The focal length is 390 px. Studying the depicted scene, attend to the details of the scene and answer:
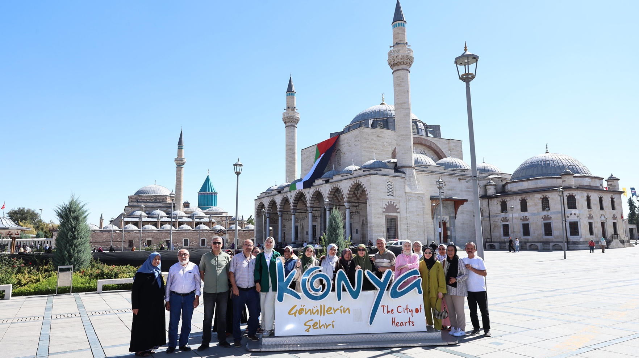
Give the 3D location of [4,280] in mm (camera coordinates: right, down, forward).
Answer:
(-9201, 2958, 11406)

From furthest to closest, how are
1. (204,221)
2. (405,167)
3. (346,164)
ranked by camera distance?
(204,221) > (346,164) > (405,167)

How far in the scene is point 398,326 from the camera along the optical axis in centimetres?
592

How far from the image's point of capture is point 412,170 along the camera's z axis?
99.8ft

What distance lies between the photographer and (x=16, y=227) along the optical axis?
115 ft

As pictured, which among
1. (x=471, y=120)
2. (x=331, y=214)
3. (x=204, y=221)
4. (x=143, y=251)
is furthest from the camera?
(x=204, y=221)

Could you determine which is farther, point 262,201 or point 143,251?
point 262,201

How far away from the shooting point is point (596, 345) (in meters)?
5.33

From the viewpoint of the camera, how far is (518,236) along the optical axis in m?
34.2

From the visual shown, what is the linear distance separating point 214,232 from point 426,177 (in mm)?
25434

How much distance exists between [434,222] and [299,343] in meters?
28.4

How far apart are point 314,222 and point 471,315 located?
110 feet

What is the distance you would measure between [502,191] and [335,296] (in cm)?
3658

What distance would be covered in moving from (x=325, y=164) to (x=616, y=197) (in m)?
26.1

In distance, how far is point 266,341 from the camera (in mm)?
5602

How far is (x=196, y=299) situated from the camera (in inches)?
226

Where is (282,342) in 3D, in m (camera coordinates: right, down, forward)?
(-0.54, 2.37, 5.63)

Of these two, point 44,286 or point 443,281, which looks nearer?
point 443,281

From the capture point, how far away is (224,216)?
5909 cm

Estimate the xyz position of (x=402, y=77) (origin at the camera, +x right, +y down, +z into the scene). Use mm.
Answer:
(6452, -7879, 30172)

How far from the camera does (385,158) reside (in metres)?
36.4

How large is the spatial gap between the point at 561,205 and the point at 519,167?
908 centimetres

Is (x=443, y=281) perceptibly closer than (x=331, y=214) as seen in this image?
Yes
